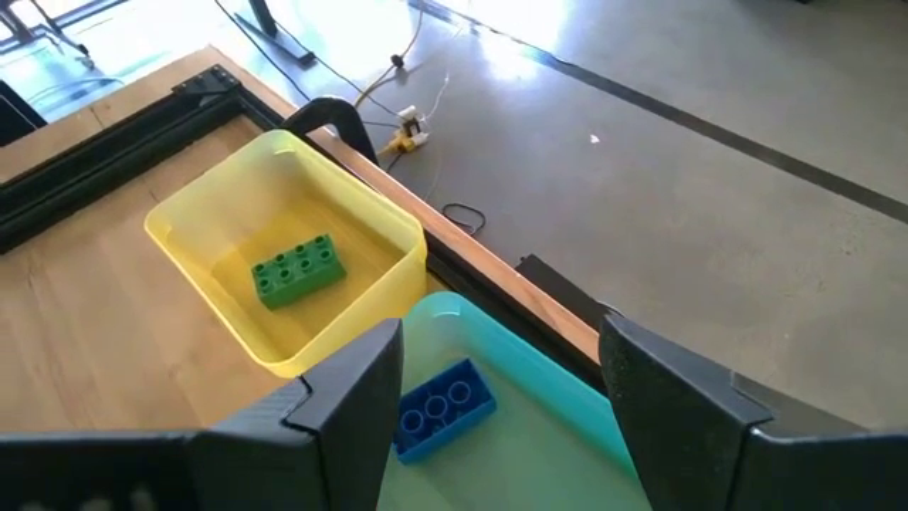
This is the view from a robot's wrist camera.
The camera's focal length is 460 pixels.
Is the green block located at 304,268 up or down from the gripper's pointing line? down
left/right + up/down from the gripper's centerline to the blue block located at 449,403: 19 mm left; 122 mm down
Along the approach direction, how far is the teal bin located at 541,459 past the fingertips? 116 mm
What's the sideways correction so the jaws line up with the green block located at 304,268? 130 mm left
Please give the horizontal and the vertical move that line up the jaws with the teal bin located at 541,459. 35 mm right; 151 mm down
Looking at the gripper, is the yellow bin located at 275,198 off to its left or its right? left
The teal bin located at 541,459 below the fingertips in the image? yes
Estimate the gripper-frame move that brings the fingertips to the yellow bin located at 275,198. 177 mm left; 38 mm down; 303 mm forward
